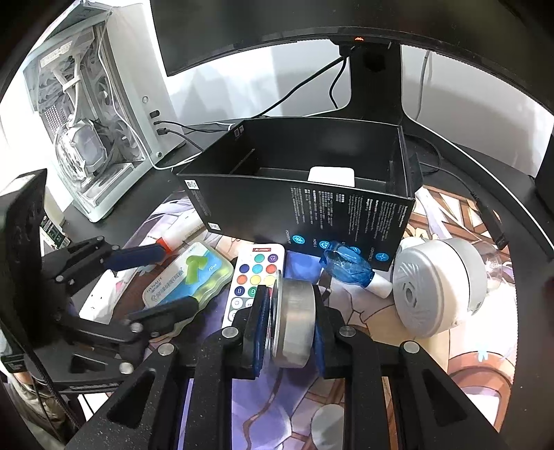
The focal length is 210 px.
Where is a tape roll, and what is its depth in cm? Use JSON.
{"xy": [293, 297], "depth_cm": 10.1}
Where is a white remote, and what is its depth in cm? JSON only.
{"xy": [258, 261], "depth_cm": 17.0}
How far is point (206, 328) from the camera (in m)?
0.145
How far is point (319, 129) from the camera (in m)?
0.198
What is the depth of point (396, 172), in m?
0.150
